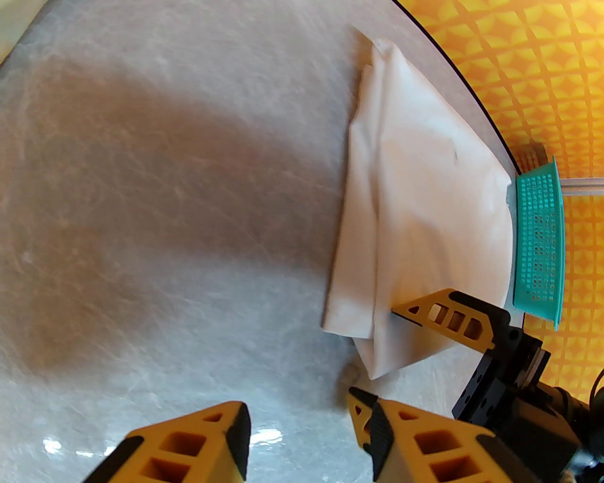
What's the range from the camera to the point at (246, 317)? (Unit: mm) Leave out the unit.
146

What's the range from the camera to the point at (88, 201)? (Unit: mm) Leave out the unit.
99

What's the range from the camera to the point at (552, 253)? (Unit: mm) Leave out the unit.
433

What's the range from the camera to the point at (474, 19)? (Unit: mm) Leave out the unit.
259

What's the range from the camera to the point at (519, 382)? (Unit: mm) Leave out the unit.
128

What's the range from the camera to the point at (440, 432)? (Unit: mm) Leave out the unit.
65

